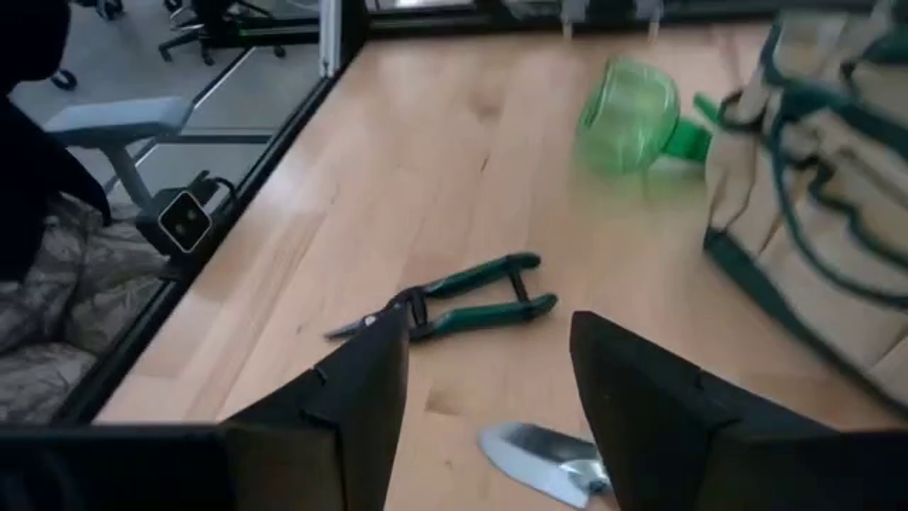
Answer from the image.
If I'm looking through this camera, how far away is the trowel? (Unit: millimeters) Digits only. 256
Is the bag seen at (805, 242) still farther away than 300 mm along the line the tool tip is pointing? No
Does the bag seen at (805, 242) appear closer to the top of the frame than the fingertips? Yes
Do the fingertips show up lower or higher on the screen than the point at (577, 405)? Higher
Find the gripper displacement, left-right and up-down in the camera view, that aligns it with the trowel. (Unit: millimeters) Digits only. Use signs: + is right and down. (41, 141)
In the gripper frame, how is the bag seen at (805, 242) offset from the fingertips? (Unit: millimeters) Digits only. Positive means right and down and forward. (181, 25, 140)
